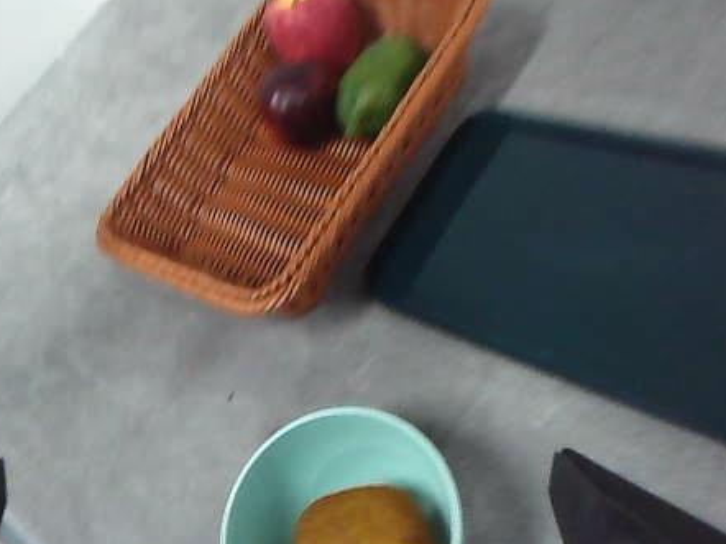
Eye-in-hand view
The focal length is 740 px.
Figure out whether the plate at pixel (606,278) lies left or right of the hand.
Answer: Right.
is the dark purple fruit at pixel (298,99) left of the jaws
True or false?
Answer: False.
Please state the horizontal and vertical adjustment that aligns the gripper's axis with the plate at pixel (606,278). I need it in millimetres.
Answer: 180 millimetres to the right / 66 millimetres down.
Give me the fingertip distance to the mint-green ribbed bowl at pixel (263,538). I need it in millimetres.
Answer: Approximately 280 millimetres.
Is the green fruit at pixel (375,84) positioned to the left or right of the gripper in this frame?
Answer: Right.
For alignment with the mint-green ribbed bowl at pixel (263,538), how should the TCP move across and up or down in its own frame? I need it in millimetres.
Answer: 8 millimetres to the left / 185 millimetres down.
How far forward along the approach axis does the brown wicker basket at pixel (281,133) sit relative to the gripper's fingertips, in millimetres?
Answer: Approximately 440 millimetres.
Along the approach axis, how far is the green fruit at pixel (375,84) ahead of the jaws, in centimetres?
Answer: Approximately 40.3 centimetres.
